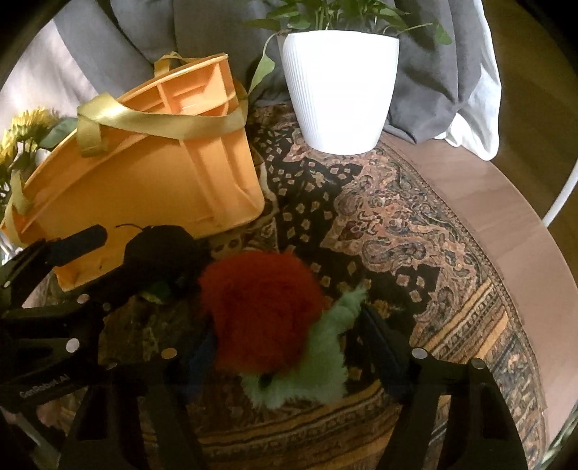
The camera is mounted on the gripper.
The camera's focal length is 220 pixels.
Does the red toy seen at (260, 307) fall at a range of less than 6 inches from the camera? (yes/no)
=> yes
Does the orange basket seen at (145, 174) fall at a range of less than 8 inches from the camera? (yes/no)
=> yes
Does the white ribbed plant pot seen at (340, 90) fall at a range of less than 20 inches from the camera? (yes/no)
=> yes
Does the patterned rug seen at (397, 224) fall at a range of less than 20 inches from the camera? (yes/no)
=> yes
